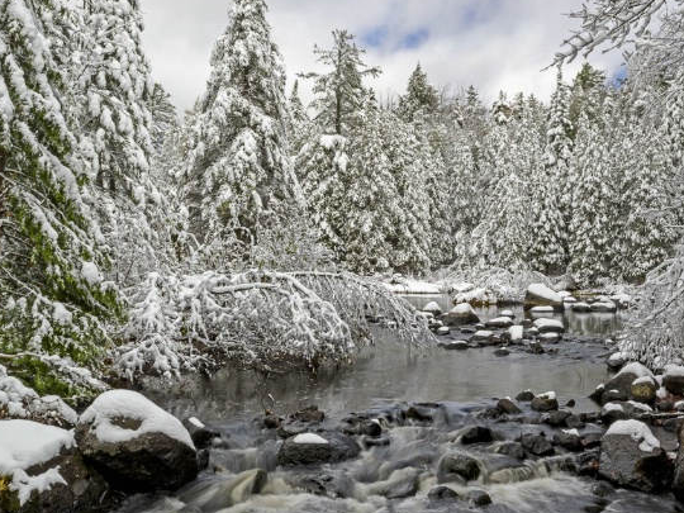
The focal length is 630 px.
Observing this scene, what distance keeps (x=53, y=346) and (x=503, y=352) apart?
438 inches

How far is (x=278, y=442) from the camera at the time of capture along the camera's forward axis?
9518mm

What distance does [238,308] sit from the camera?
44.6 ft

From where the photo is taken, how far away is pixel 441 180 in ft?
167

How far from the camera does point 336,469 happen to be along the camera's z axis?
8.73 meters

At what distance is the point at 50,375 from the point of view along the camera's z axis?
8917 millimetres

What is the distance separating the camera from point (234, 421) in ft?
35.7

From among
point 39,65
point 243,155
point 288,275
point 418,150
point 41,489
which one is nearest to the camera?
point 41,489

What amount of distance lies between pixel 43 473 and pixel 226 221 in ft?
52.1

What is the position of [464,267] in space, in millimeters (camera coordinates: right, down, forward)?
(8715, 759, 43532)

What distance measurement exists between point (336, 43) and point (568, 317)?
18110 mm

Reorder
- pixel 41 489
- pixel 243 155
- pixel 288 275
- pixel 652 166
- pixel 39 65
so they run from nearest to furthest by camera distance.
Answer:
pixel 41 489, pixel 39 65, pixel 288 275, pixel 243 155, pixel 652 166

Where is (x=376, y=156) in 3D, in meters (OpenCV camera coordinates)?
(2.13, -5.76, 35.78)

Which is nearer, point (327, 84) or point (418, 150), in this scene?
point (327, 84)

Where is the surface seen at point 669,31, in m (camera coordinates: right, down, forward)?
(3.34, -2.30, 5.81)

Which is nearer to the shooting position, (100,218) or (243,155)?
(100,218)

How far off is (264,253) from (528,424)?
29.5 feet

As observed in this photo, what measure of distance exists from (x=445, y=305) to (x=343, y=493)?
24.7 m

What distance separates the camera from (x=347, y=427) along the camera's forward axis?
1022 cm

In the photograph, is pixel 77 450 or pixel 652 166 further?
pixel 652 166

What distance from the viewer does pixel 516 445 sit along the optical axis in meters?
8.67

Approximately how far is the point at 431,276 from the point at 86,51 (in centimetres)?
2919

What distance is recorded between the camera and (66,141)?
929 cm
